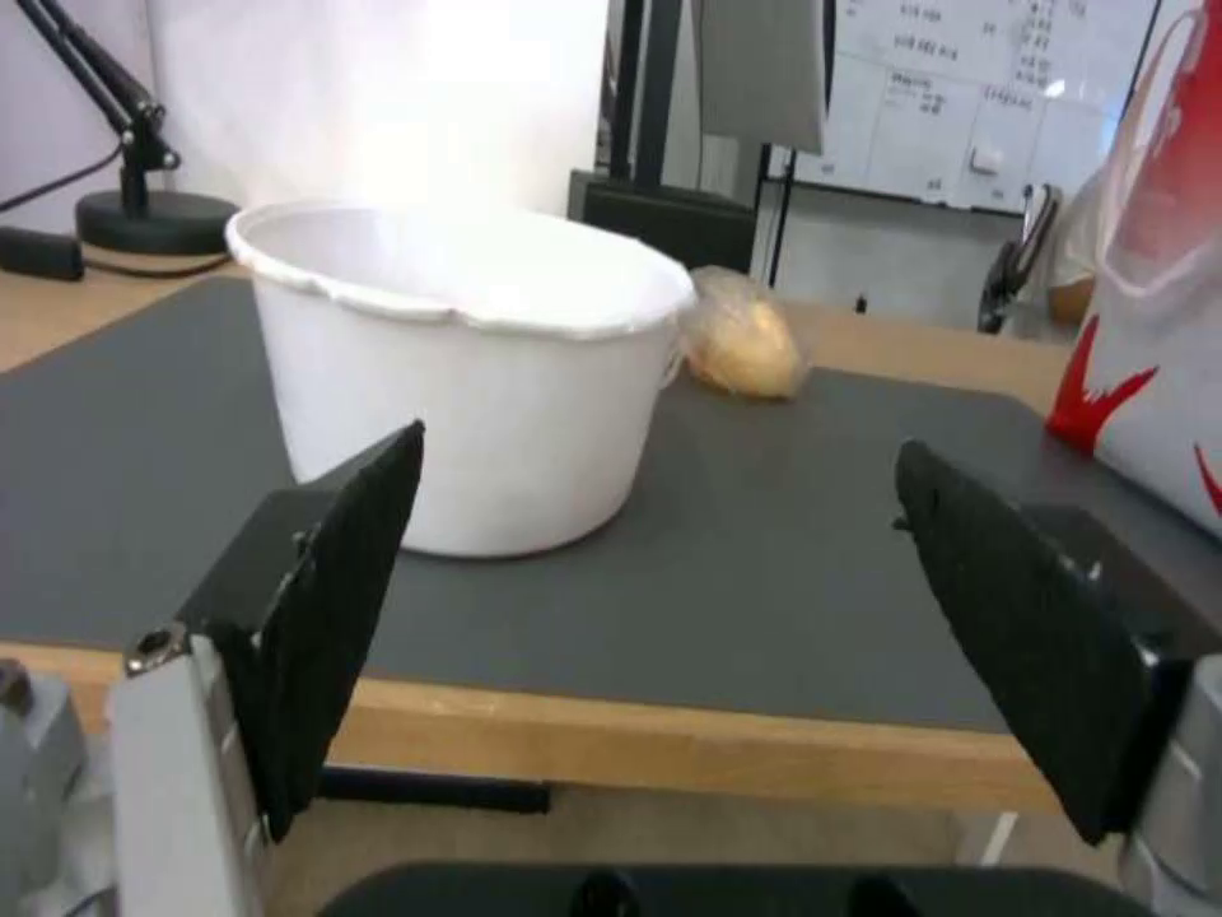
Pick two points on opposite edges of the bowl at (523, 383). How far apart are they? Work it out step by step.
Real size ≈ 18.2 cm
Opposite edges: (270, 370), (661, 391)
Size in the image = √((661 − 270)² + (391 − 370)²) = 392 px
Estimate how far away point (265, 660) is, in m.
0.076
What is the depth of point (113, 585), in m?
0.234
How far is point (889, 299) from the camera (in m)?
3.189
